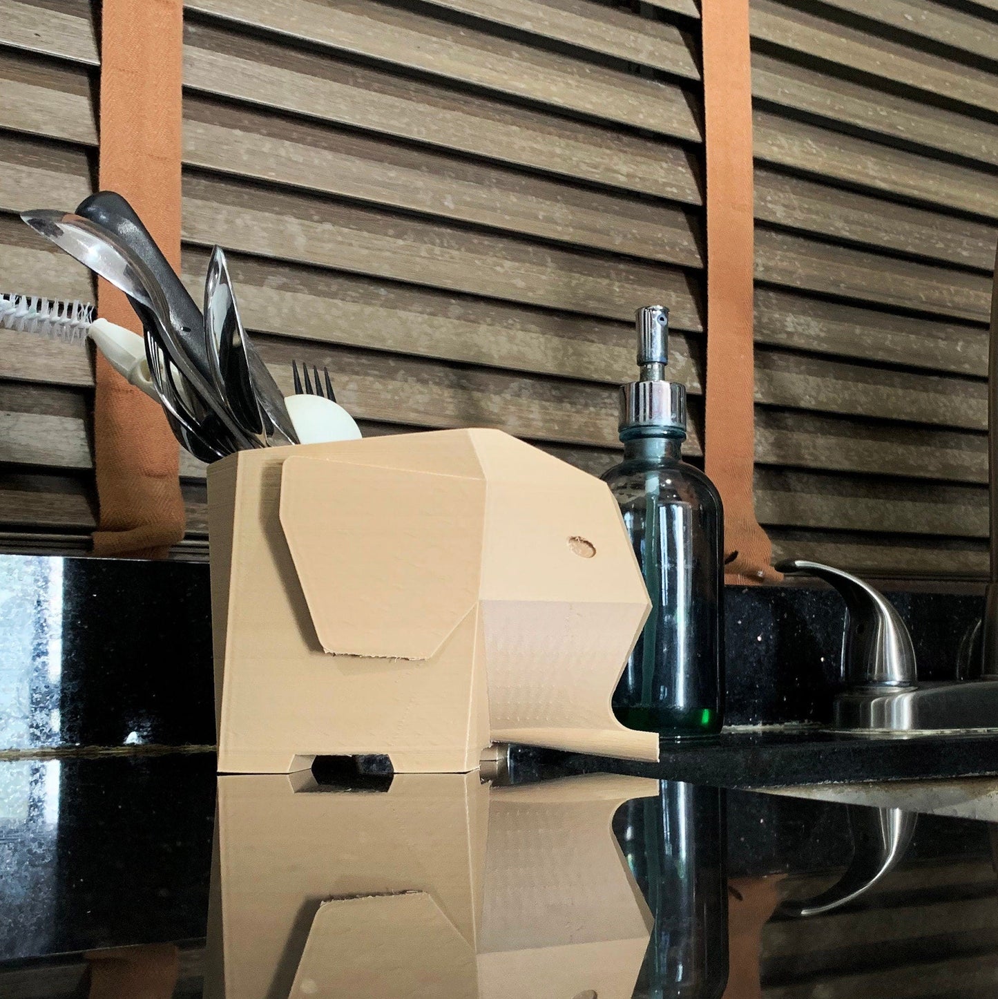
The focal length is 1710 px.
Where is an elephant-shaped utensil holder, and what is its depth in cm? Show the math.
Location: (416, 602)
Edge pixels: (212, 597), (648, 609)
Size in the image = √((648 - 212)² + (609 - 597)²) = 436 px
Real size ≈ 15.7 cm
Depth = focal length · real size / size in the image = 1710 · 15.7 / 436 = 61.6 cm
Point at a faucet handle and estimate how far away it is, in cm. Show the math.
Location: (866, 629)
Edge pixels: (802, 559), (906, 687)
Size in the image = √((906 - 802)² + (687 - 559)²) = 165 px
Real size ≈ 8.5 cm
Depth = focal length · real size / size in the image = 1710 · 8.5 / 165 = 88.1 cm
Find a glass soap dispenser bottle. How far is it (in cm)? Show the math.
Location: (668, 555)
Edge pixels: (650, 306), (684, 734)
Size in the image = √((684 - 650)² + (734 - 306)²) = 429 px
Real size ≈ 19.8 cm
Depth = focal length · real size / size in the image = 1710 · 19.8 / 429 = 78.9 cm
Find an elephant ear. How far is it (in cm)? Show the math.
Location: (382, 553)
Edge pixels: (286, 459), (456, 625)
Size in the image = √((456 - 286)² + (625 - 459)²) = 238 px
Real size ≈ 8.5 cm
Depth = focal length · real size / size in the image = 1710 · 8.5 / 238 = 61.1 cm
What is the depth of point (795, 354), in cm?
110.1
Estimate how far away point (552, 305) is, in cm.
97.7
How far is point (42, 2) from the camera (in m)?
0.828
